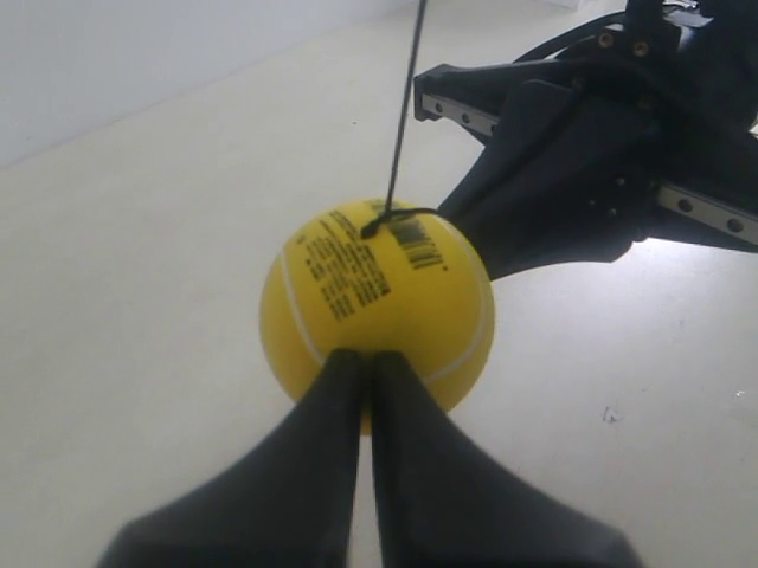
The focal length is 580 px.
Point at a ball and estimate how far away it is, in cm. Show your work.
Position in the image: (406, 289)
Edges: (261, 294), (493, 310)
Span in pixels = √((493 - 261)² + (310 - 294)²) = 233 px
Real span ≈ 5.8 cm
Distance from the camera = focal length × real span / span in pixels = 580 × 5.8 / 233 = 14.4 cm
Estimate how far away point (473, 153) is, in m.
0.572
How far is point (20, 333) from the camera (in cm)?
35.1
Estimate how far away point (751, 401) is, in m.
0.343
